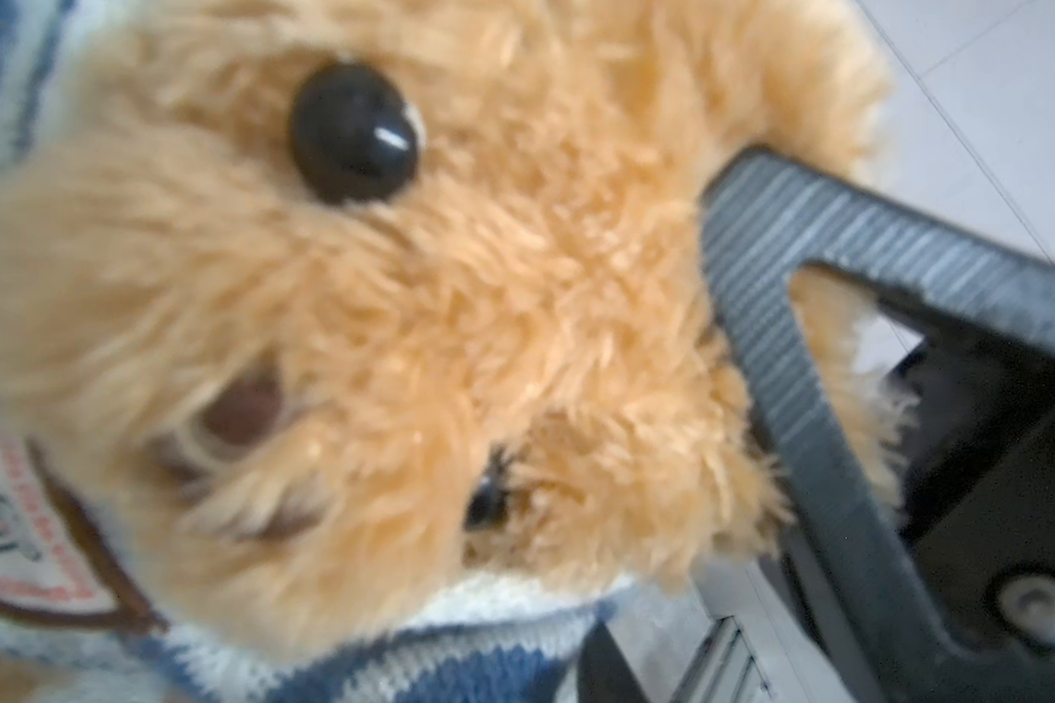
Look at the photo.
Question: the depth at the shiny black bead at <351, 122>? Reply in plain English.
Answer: It's 50mm away.

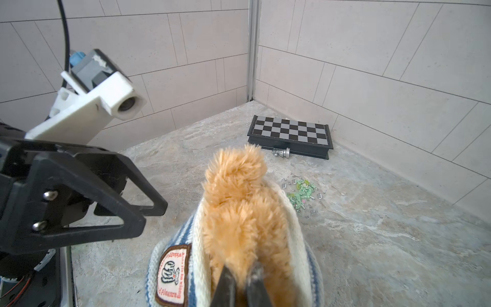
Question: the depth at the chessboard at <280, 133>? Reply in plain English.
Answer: It's 533mm away.

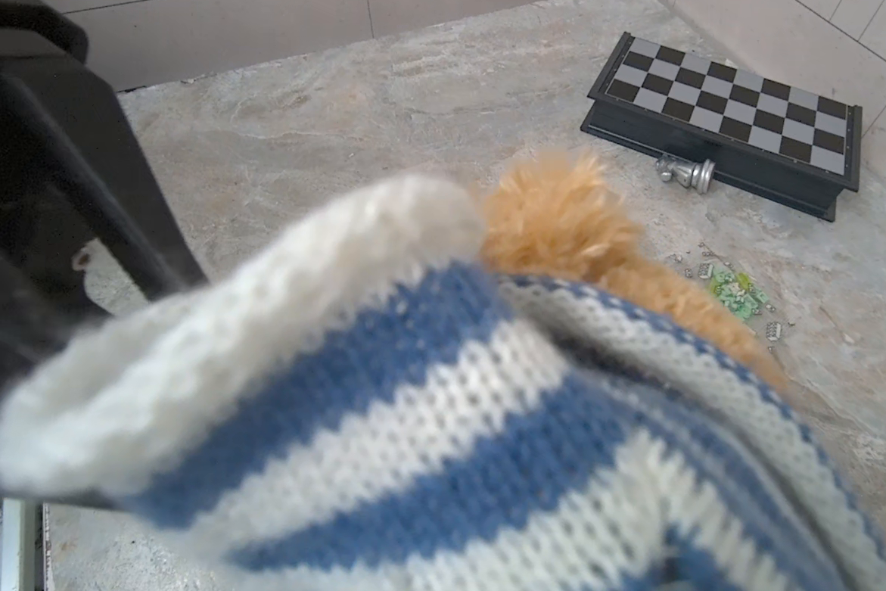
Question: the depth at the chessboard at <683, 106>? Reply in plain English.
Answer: It's 488mm away.

